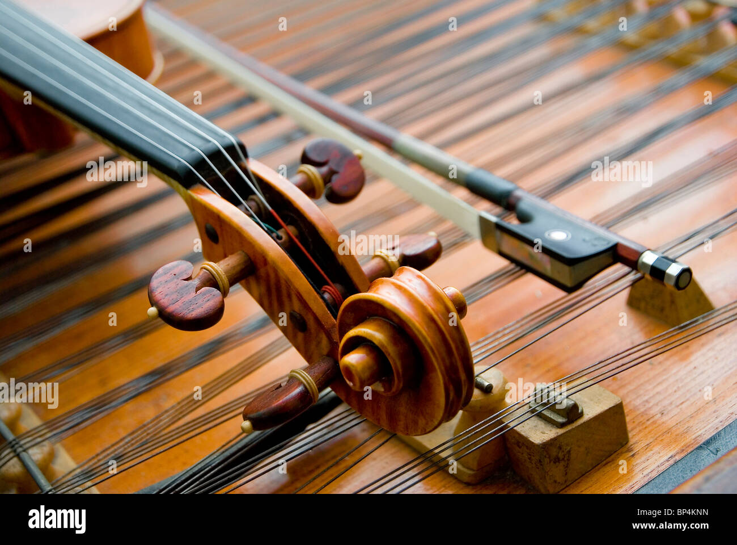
Please tell me the depth of the red wooden tuning peg at <194, 291> as seen from the camera. No need to be exact. Answer in a sentence.
I'd estimate 421 millimetres.
Please tell me the depth of the wooden bridge block at <568, 441> as seen from the camera. No need to be exact. Answer in a sentence.
I'd estimate 447 millimetres.
Please tell me the depth of the spot at <64, 385> as seen from the camera. No need to be exact. Answer in a sentence.
I'd estimate 535 millimetres.
Please tell me the depth of the spot at <77, 79> as seen from the camera. No need to be exact. Answer in a sentence.
I'd estimate 514 millimetres.
